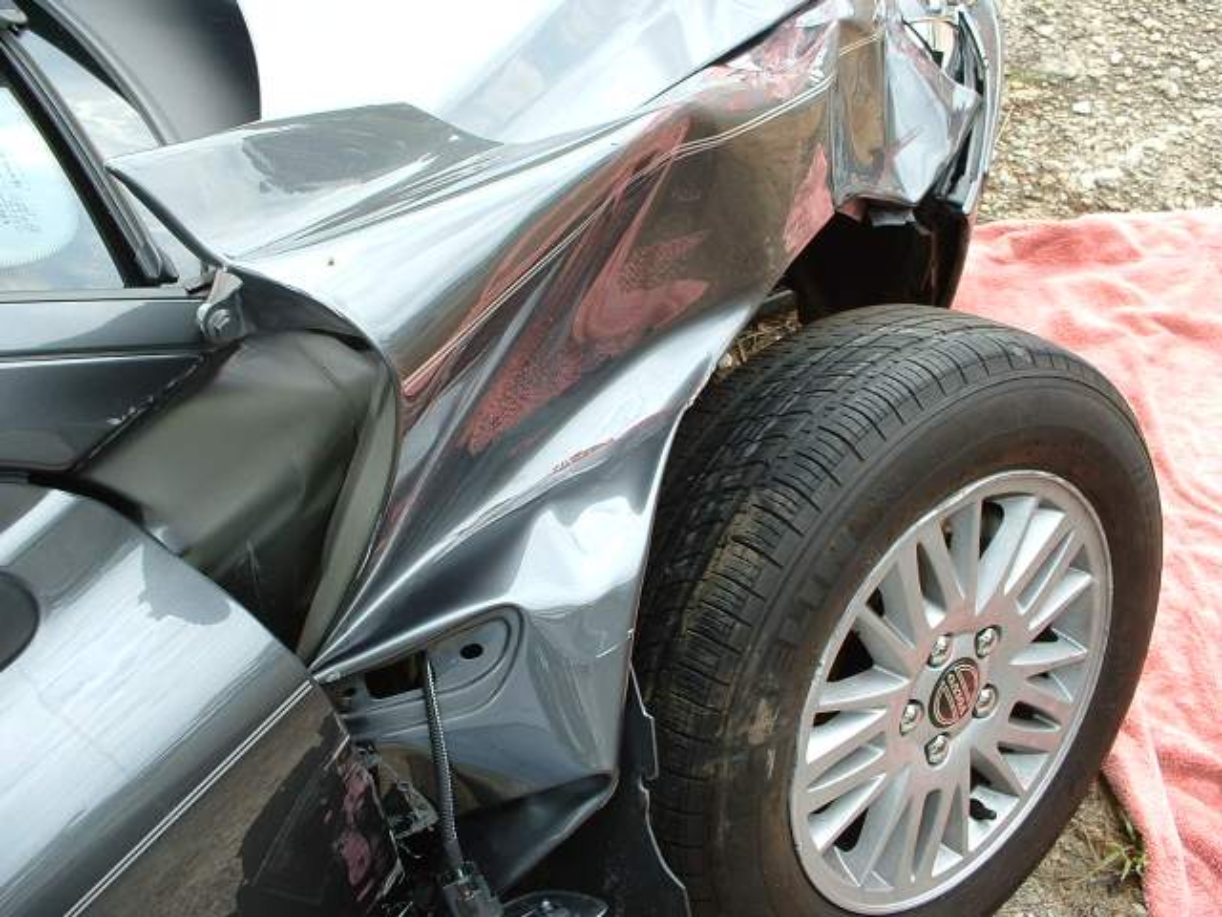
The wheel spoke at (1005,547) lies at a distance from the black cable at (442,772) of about 0.6m.
